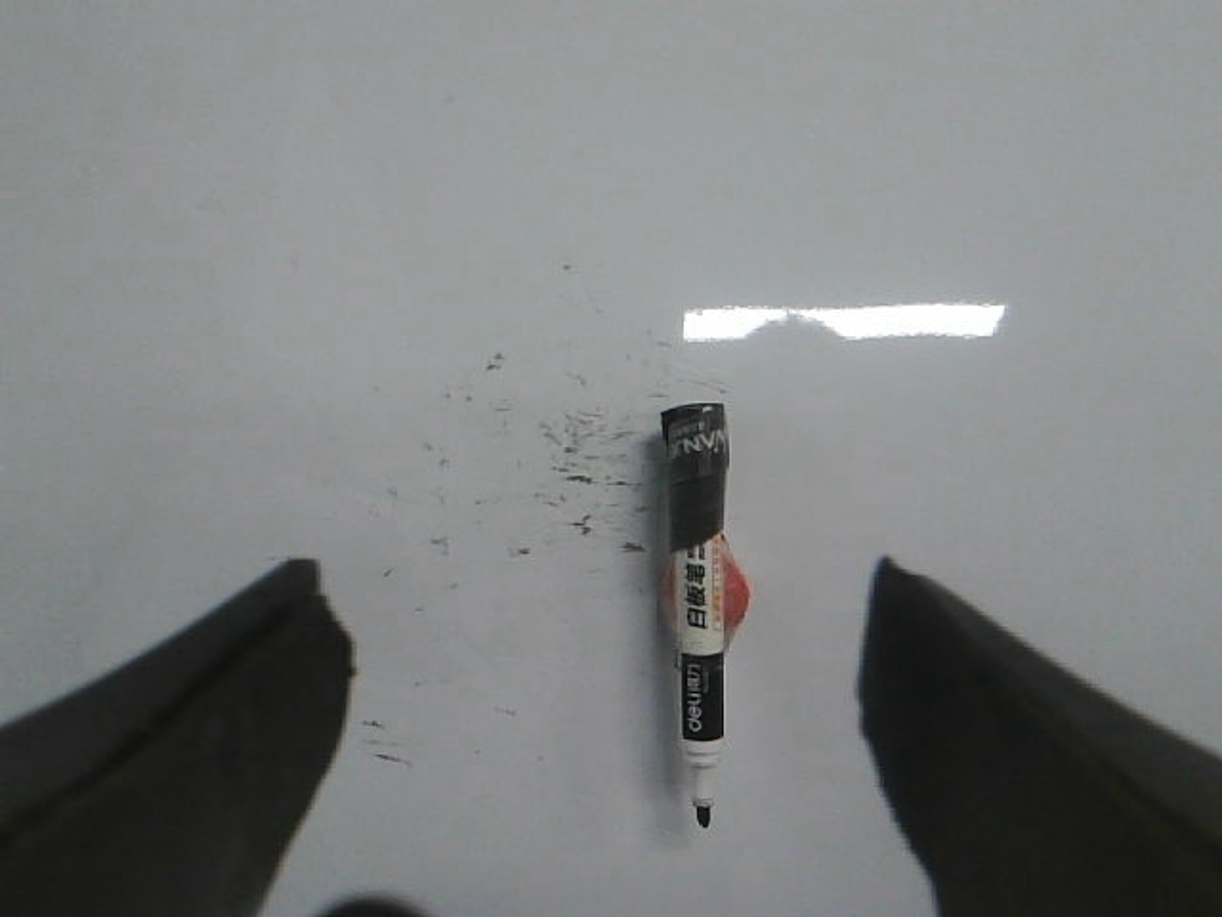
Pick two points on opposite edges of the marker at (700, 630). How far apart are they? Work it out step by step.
Actual size ≈ 14.2 cm
Edge pixels: (695, 403), (705, 826)
Apparent size = √((705 − 695)² + (826 − 403)²) = 423 px
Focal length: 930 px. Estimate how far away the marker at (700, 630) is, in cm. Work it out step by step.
Distance from the camera = focal length × actual size / apparent size = 930 × 14.2 / 423 = 31.2 cm
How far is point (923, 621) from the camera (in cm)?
10.1
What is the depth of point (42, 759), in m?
0.069
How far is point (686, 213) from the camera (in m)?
0.325
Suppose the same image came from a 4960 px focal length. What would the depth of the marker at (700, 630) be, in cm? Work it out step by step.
Distance from the camera = focal length × actual size / apparent size = 4960 × 14.2 / 423 = 166.5 cm
